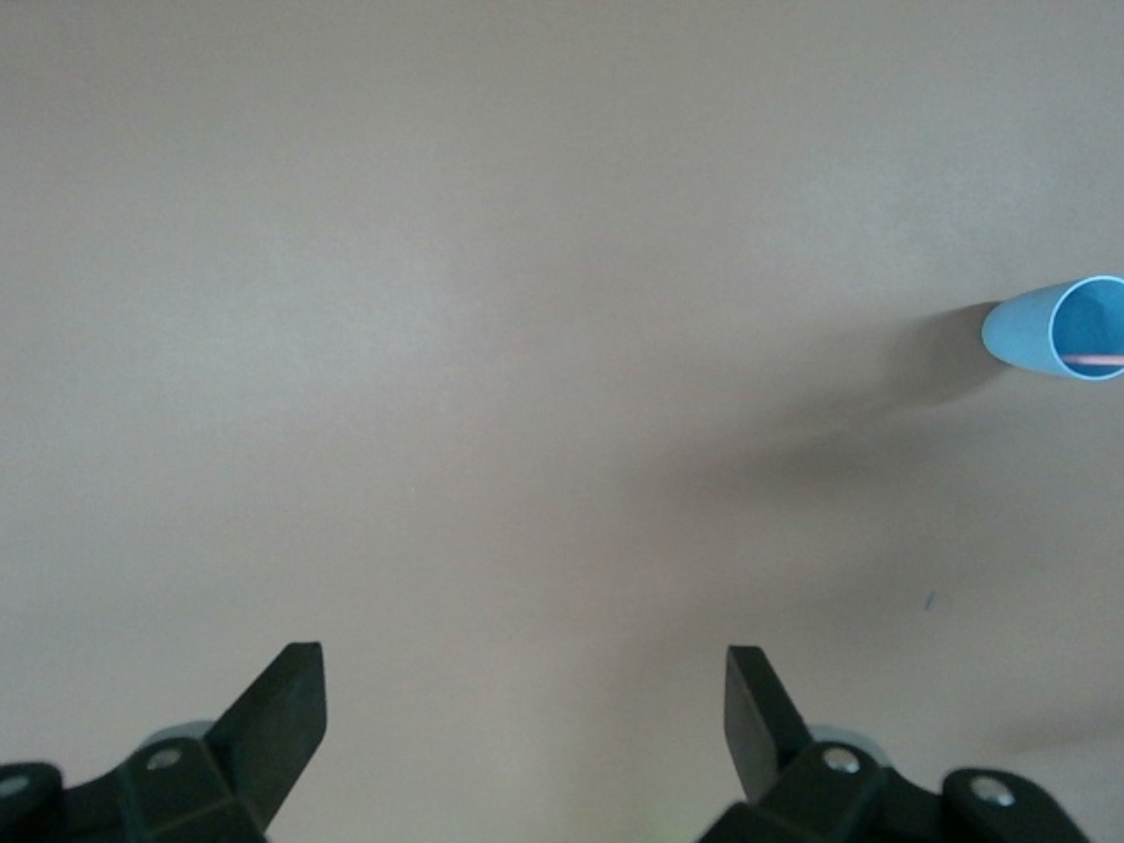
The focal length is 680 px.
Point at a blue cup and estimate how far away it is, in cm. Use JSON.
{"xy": [1012, 334], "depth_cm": 55.6}
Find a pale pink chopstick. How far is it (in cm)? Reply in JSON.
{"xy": [1072, 359], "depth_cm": 52.9}
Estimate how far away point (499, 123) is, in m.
0.584
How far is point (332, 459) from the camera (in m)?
0.619
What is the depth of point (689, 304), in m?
0.605
